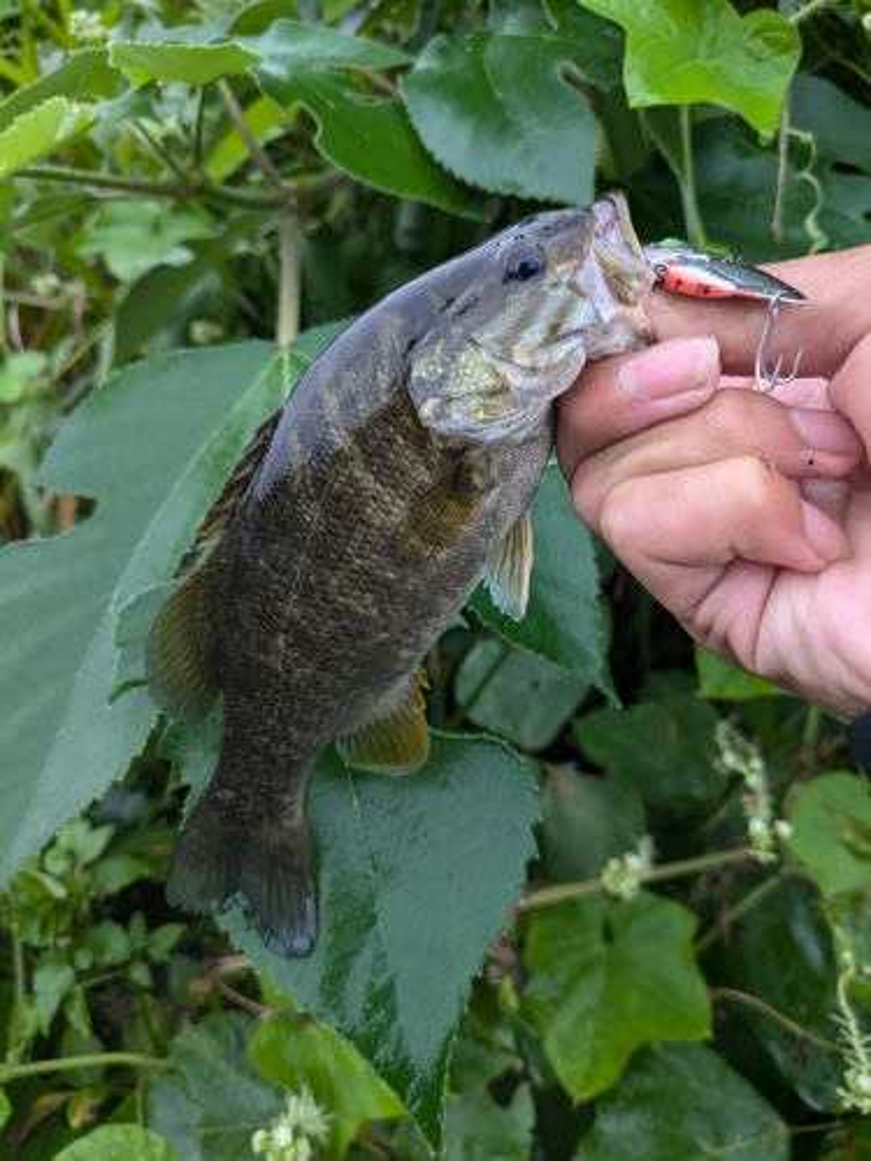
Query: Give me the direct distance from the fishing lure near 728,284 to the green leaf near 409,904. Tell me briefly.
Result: 0.209 m or so.
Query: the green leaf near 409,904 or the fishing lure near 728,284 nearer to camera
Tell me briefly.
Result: The fishing lure is closer.
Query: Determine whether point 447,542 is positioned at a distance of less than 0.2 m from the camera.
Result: Nope
